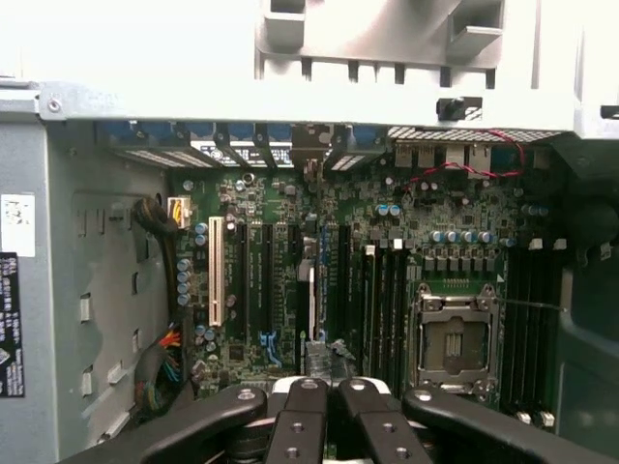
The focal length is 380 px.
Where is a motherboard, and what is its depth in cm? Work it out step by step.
Position in the image: (377, 260)
Endpoints: (177, 267), (508, 276)
Span in the image = √((508 - 177)² + (276 - 267)²) = 331 px
Real span ≈ 27.3 cm
Distance from the camera = focal length · real span / span in the image = 380 · 27.3 / 331 = 31.3 cm
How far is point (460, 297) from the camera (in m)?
0.32
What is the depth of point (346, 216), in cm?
31.1
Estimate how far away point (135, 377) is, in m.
0.25
